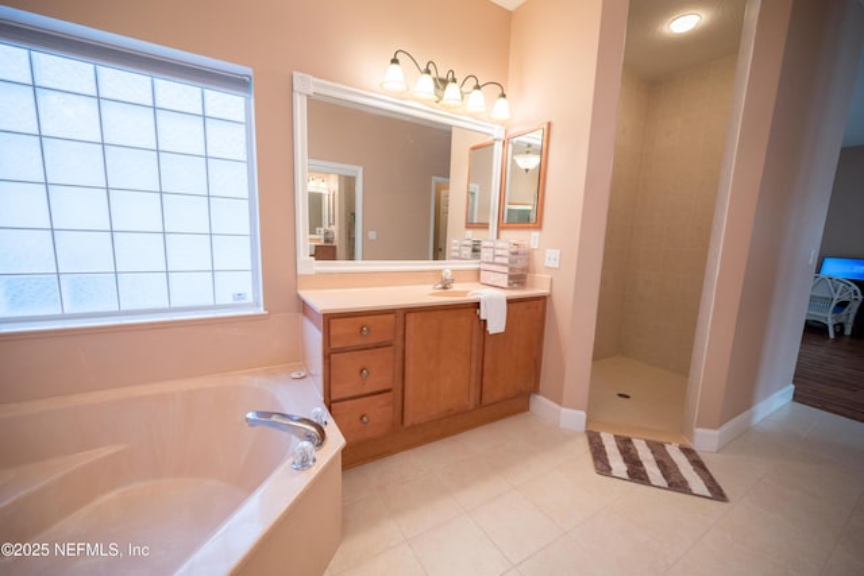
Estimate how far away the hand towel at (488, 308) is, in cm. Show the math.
Edge pixels: (485, 288), (503, 332)
Physical size ≈ 27.4 cm
Size in pixels = sqrt((503 - 485)^2 + (332 - 288)^2) = 48 px
Focal length ≈ 340 px
Distance = focal length * physical size / size in pixels = 340 * 27.4 / 48 = 194.1 cm
